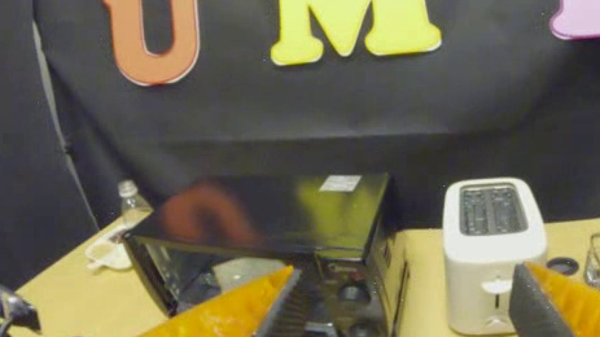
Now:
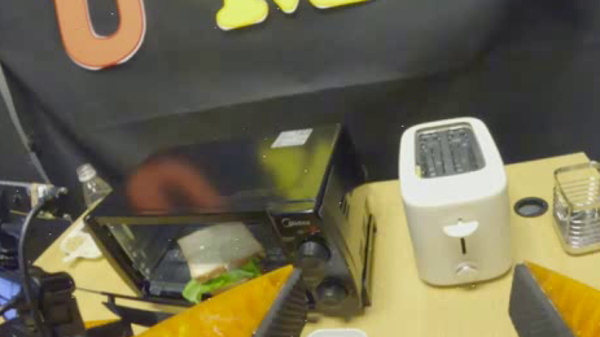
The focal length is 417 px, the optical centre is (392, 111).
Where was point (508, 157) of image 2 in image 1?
[548, 218]
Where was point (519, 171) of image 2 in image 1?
[556, 233]
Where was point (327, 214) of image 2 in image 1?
[372, 263]
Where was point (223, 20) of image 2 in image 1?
[277, 55]
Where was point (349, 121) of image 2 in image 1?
[396, 171]
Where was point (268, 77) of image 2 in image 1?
[318, 115]
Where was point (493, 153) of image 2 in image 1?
[534, 215]
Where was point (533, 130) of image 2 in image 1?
[573, 192]
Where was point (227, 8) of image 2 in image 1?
[282, 43]
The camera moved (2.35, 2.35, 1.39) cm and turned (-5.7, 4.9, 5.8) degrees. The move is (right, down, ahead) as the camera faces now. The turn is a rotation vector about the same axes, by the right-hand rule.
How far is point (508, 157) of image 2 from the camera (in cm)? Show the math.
Same point in image 1: (548, 218)
Lens distortion: too large to triangulate
Depth: about 82.6 cm
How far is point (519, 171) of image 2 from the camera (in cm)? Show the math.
Same point in image 1: (556, 233)
Lens distortion: too large to triangulate
Depth: about 69.1 cm
